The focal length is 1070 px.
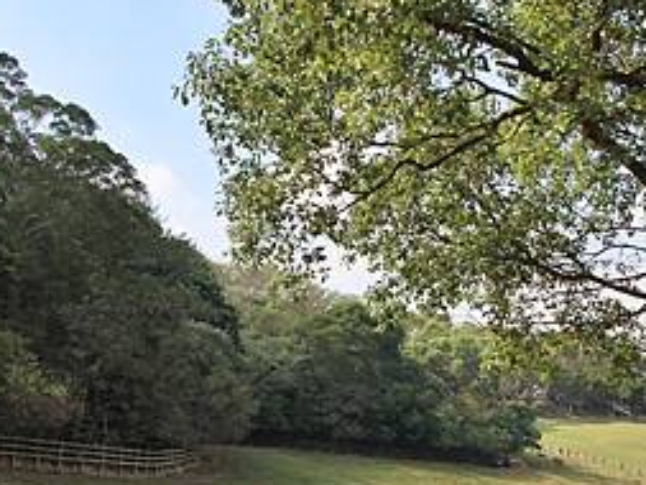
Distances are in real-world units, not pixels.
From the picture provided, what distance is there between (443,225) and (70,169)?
42038 millimetres

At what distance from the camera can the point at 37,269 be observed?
160 feet

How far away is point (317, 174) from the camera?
10995 millimetres

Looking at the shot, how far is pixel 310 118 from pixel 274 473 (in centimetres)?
5294

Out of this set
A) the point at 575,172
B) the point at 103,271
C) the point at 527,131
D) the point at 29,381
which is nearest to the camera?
the point at 527,131

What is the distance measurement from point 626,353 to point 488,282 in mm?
2159

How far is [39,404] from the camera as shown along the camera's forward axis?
142 ft

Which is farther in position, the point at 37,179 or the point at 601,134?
the point at 37,179

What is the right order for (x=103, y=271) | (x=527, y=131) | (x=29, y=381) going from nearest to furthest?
(x=527, y=131) < (x=29, y=381) < (x=103, y=271)

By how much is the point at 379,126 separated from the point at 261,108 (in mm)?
1245

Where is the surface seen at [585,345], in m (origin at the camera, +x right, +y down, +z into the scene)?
(3.20, 1.26, 12.82)

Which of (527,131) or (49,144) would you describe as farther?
(49,144)

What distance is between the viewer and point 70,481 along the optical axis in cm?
4261

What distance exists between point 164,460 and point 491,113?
45.5 meters

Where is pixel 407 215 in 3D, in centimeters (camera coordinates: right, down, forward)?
(93, -29, 1170)

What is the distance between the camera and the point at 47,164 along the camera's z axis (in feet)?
168

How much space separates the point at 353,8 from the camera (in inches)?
336

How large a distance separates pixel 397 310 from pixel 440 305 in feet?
1.66

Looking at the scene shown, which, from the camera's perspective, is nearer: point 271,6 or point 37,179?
point 271,6

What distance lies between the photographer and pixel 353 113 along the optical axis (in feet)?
31.5

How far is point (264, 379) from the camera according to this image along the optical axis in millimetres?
78270

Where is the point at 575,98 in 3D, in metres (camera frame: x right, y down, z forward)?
(2.09, -1.19, 8.82)

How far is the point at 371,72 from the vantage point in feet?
29.4
